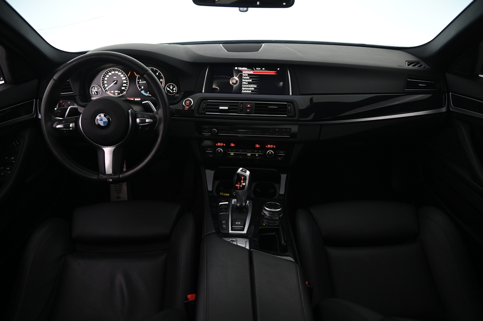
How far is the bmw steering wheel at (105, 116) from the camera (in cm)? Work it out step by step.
Edge pixels: (105, 50), (105, 182)
True size ≈ 38.9 cm
Size in the image = 182 − 50 = 132 px
Focal length ≈ 320 px
Depth = focal length × true size ÷ size in the image = 320 × 38.9 ÷ 132 = 94.3 cm
